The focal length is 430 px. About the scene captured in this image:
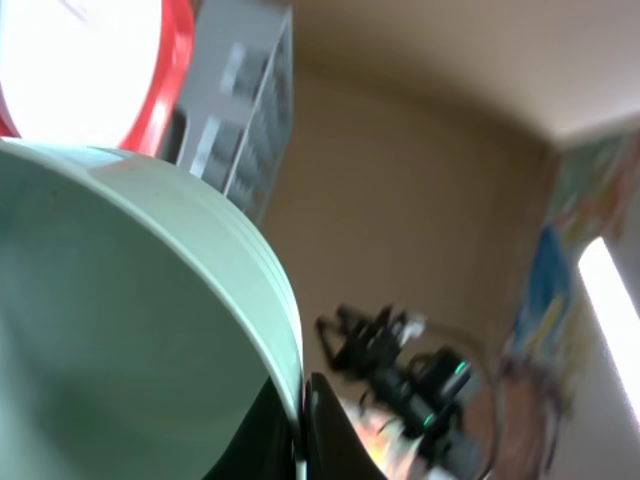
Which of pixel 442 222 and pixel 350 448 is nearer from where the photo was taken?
pixel 350 448

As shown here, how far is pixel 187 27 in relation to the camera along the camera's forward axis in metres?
0.460

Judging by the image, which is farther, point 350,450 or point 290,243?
point 290,243

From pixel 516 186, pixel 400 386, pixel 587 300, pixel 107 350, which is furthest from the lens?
pixel 587 300

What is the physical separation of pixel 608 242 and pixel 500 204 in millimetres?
1346

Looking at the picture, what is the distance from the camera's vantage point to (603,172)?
6.805ft

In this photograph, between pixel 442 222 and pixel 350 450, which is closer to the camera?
pixel 350 450

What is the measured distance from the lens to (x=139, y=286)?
0.119m

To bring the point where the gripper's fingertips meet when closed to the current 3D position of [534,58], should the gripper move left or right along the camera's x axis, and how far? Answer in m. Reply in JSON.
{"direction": "right", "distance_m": 0.371}

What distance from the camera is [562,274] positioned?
2123 mm

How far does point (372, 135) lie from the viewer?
107.3 centimetres

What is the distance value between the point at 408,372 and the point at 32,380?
1.817 ft

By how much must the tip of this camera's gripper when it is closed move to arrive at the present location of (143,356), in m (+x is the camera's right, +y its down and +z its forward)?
(-0.047, 0.000, 0.029)

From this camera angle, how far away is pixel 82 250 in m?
0.115

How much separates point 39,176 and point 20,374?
6.1cm

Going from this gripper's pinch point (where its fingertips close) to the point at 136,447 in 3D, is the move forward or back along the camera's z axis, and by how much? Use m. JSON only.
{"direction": "forward", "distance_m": 0.029}

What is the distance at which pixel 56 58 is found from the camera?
0.284 meters

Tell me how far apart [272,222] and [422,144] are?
413 mm

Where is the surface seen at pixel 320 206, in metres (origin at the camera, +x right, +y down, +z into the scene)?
(0.000, -0.085, 1.086)

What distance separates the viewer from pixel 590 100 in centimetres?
82.6

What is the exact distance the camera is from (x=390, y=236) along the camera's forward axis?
107.9 centimetres

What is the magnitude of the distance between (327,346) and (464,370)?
197 millimetres

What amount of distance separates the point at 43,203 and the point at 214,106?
434 mm

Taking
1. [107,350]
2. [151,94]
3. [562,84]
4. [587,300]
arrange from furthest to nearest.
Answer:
[587,300], [562,84], [151,94], [107,350]

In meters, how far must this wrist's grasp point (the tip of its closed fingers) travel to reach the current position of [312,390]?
0.017

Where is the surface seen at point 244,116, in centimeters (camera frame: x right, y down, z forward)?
(-9.1, -14.8, 51.5)

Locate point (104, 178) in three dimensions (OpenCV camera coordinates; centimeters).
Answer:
(-3.6, -1.0, 7.1)
